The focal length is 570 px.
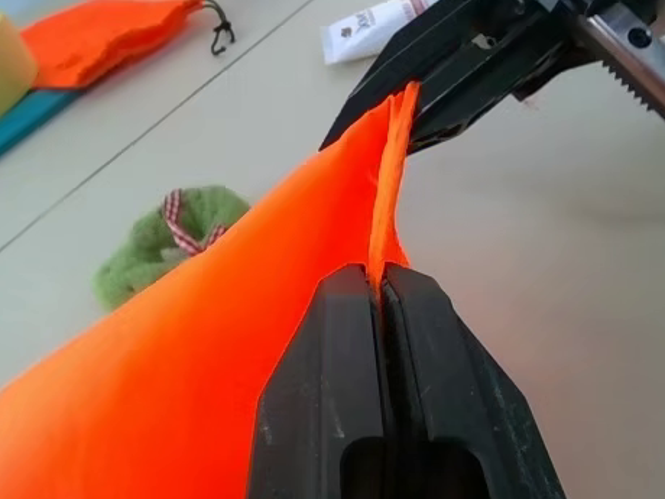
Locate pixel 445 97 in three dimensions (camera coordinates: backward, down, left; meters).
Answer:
(-0.163, -0.043, -0.032)

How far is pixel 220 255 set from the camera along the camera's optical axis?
0.137 metres

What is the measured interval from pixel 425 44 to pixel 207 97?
0.777 ft

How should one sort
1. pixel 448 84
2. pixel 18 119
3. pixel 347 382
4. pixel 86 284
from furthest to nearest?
pixel 18 119
pixel 86 284
pixel 448 84
pixel 347 382

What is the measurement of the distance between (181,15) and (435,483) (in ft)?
1.544

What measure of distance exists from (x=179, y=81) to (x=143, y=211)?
0.150 metres

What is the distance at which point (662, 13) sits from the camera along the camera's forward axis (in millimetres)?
175

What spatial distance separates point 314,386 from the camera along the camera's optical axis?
0.222ft

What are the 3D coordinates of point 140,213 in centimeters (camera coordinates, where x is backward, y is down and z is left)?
(-29.2, -1.9, 9.9)

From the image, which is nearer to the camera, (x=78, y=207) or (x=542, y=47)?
(x=542, y=47)

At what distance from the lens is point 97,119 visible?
1.290ft

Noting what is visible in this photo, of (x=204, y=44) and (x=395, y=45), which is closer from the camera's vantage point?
(x=395, y=45)

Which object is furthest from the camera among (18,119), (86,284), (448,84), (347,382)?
(18,119)

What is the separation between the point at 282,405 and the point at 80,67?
16.88 inches

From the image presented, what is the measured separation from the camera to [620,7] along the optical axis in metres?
0.158

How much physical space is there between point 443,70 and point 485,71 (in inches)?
0.48

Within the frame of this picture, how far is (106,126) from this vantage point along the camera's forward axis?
381 millimetres

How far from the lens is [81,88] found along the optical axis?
1.439 feet

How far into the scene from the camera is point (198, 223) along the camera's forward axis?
0.247 meters

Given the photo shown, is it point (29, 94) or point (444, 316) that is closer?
point (444, 316)

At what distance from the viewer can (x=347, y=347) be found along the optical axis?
71 millimetres

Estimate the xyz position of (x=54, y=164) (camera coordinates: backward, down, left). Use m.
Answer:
(-0.360, -0.055, 0.179)

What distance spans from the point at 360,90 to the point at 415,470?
0.126 meters
